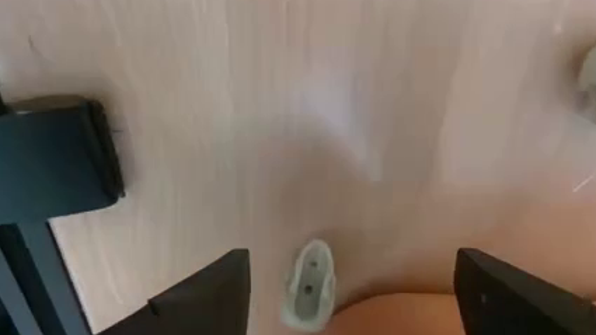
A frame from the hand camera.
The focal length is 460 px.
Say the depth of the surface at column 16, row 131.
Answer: About 8.8 centimetres.
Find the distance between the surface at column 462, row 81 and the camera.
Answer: About 10.1 centimetres.
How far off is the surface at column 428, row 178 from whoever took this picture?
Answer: About 11.6 centimetres.
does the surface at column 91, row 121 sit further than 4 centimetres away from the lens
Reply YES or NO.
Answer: YES.
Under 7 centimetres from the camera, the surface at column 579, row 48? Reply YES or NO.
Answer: NO.
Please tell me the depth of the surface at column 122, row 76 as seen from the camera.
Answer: About 9.2 centimetres.
